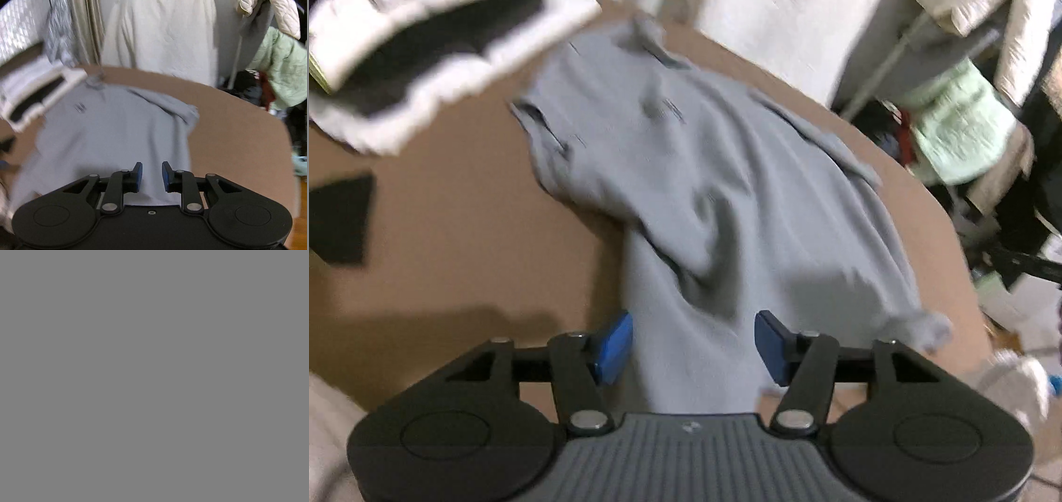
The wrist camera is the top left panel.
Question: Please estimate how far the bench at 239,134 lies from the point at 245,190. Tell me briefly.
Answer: Straight line: 16.6 inches.

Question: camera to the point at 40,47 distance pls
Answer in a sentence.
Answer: That's 33.7 inches.

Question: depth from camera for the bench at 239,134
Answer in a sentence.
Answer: The bench at 239,134 sits about 16.0 inches away.

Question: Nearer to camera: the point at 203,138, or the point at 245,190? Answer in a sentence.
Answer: That's the point at 245,190.

